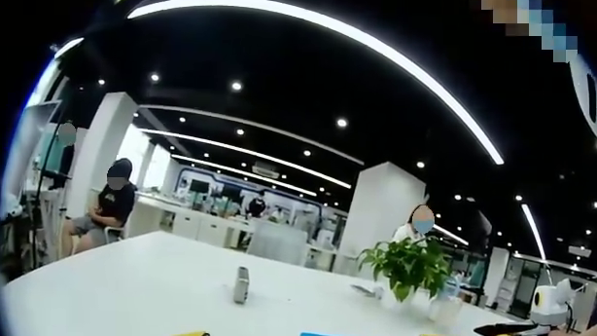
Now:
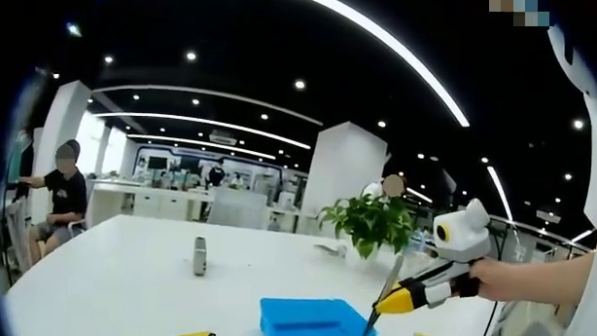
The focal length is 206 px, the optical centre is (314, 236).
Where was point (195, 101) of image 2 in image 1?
[240, 131]
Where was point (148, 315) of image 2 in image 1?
[186, 332]
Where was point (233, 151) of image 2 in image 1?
[275, 184]
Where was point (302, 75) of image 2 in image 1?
[344, 113]
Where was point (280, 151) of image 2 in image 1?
[321, 188]
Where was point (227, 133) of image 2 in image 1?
[269, 166]
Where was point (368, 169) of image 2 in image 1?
[405, 210]
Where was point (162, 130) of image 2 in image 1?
[206, 155]
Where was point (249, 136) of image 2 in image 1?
[291, 171]
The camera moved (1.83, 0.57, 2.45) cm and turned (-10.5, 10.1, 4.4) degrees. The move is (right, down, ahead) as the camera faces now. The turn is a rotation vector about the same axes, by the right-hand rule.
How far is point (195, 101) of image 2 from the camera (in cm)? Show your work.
Match in image 1: (240, 131)
Lens distortion: too large to triangulate
Estimated depth ~ 291.9 cm
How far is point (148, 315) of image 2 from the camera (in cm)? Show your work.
Match in image 1: (186, 332)
Lens distortion: too large to triangulate
Estimated depth ~ 24.3 cm
